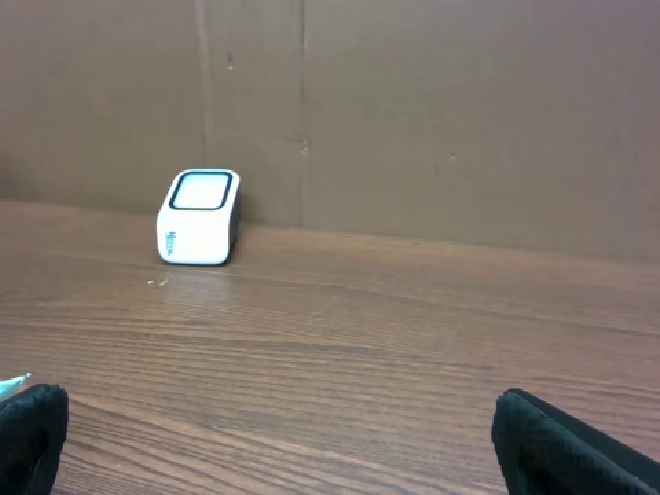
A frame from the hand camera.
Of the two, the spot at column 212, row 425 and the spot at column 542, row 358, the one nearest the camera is the spot at column 212, row 425.
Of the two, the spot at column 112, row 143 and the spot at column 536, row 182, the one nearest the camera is the spot at column 536, row 182.
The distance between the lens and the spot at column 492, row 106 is 536mm.
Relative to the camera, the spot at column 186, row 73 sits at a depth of 590mm.
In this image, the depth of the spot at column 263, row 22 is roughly 543mm.
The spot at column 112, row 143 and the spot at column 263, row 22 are 305mm apart.
